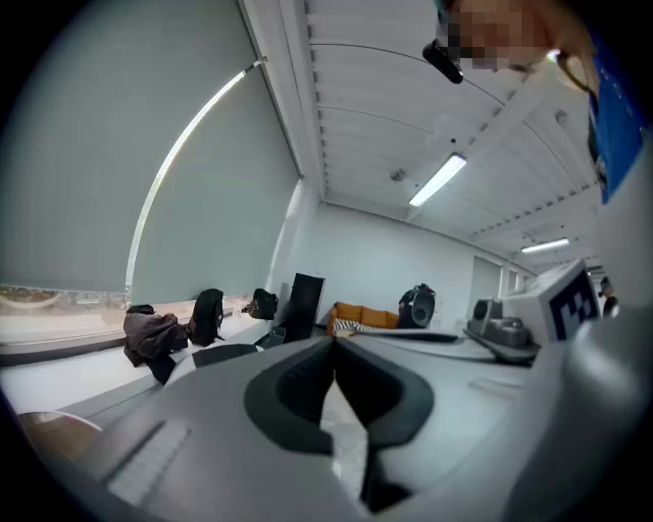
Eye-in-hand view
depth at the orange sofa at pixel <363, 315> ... 289.1 centimetres
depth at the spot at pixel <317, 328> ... 299.3 centimetres
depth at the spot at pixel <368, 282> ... 315.0 centimetres
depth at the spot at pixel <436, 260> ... 322.1 centimetres
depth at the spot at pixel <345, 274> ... 316.9 centimetres
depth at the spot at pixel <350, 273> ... 317.2 centimetres
